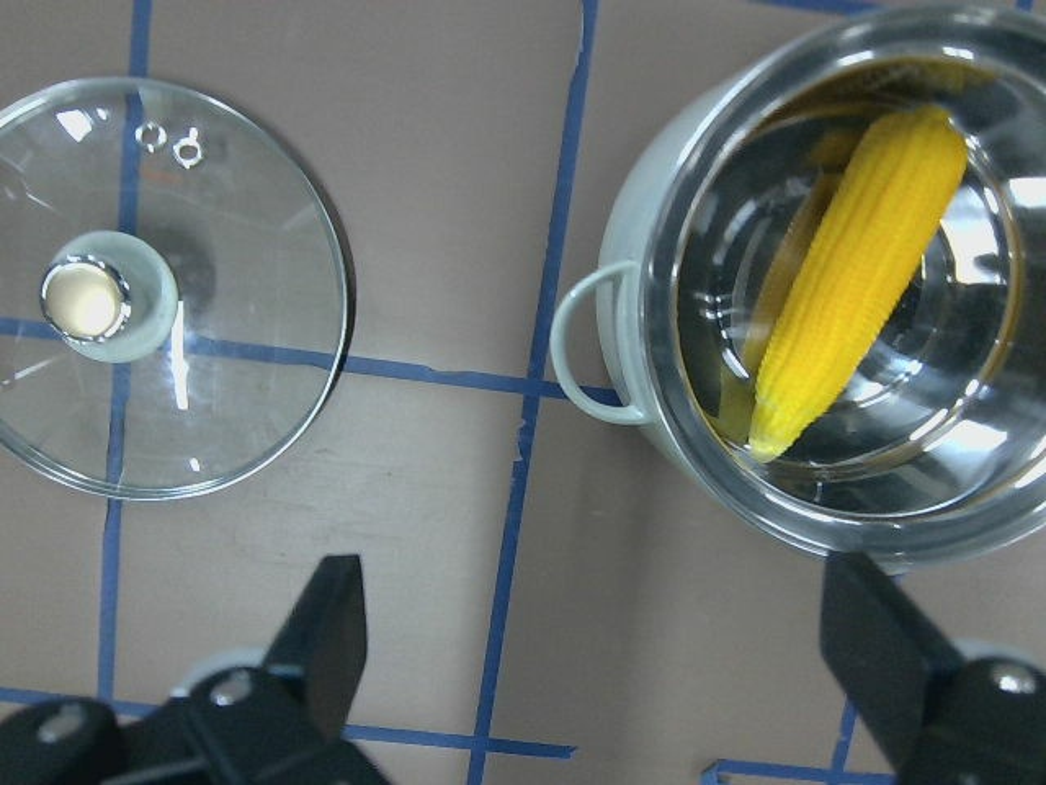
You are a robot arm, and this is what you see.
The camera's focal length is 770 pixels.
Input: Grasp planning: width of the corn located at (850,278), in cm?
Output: 4.9 cm.
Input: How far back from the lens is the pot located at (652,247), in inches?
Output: 12.1 in.
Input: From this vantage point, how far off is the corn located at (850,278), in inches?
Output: 14.4 in.
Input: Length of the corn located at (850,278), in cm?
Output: 19.2 cm.
